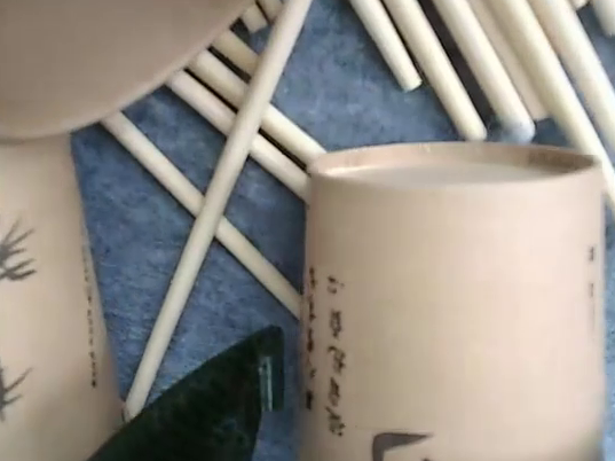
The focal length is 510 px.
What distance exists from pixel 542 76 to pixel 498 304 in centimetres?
5.9

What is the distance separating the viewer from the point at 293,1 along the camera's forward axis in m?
0.112

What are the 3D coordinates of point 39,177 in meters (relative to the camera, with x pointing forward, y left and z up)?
(0.101, 0.052, 0.010)

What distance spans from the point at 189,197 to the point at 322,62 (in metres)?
0.047

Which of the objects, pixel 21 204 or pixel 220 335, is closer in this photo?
pixel 21 204

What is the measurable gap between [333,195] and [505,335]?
1.47 inches

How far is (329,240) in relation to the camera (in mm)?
94

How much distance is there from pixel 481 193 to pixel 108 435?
95 mm

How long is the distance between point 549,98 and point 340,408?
82 mm

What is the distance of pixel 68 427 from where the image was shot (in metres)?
0.103

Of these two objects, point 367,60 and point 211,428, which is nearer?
point 211,428

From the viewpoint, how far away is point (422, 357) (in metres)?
0.083

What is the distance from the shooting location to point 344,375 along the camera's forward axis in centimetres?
9.1

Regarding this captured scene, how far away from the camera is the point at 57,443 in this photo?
10.1cm

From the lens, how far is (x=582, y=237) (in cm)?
8.9

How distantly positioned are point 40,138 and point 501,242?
87mm

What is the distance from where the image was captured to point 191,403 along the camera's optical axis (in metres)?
0.098

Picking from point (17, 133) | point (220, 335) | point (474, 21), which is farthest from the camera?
point (220, 335)

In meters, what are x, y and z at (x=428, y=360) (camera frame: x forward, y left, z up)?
(0.083, -0.020, -0.021)

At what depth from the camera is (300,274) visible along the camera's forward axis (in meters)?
0.144

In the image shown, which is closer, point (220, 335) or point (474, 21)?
point (474, 21)

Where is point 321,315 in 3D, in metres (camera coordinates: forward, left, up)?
(0.096, -0.003, -0.016)

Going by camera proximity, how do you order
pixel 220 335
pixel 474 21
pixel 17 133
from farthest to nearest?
1. pixel 220 335
2. pixel 474 21
3. pixel 17 133
